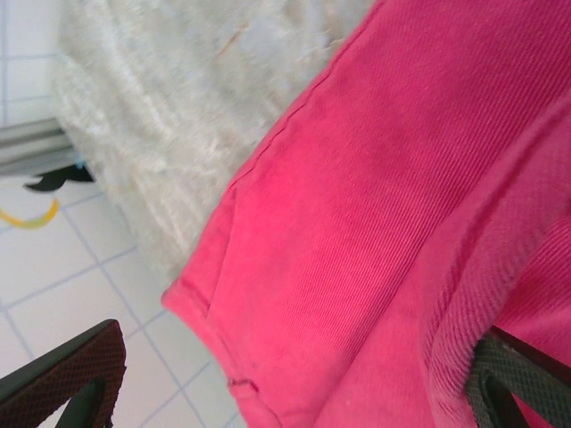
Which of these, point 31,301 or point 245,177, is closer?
point 245,177

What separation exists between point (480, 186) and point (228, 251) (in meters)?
0.165

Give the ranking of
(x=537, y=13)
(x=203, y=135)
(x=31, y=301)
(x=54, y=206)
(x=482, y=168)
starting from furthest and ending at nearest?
1. (x=54, y=206)
2. (x=31, y=301)
3. (x=203, y=135)
4. (x=482, y=168)
5. (x=537, y=13)

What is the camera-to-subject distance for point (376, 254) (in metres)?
0.165

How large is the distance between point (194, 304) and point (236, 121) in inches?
6.96

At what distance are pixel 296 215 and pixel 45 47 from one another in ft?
0.926

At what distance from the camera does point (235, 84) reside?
0.614ft

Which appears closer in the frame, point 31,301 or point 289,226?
point 289,226

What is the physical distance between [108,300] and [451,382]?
384 mm

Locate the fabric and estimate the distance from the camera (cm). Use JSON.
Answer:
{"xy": [375, 205], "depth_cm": 15.5}

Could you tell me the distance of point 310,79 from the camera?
157 millimetres

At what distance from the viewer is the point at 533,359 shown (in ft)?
0.221

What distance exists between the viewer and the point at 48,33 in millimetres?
289

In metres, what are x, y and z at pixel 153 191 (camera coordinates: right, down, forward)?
(-0.111, -0.022, 0.295)

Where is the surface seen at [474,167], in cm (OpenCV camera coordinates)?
(6.8, -1.8, 12.4)

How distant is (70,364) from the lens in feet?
0.239

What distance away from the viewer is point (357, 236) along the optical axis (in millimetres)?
167

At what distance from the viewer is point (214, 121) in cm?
21.0
